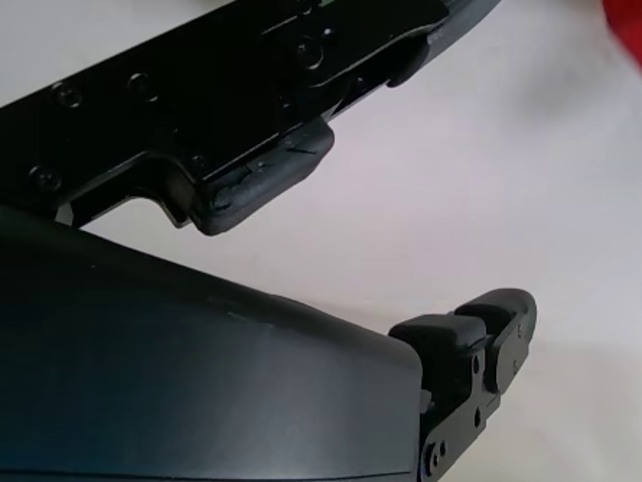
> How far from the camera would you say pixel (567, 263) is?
Approximately 51.8 centimetres.
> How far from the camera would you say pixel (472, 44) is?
Approximately 30.0 centimetres.
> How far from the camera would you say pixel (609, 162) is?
Approximately 37.6 centimetres.
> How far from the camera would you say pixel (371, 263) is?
Approximately 57.6 centimetres.
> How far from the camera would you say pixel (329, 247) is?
Approximately 55.6 centimetres.
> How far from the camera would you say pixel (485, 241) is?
Approximately 50.4 centimetres.
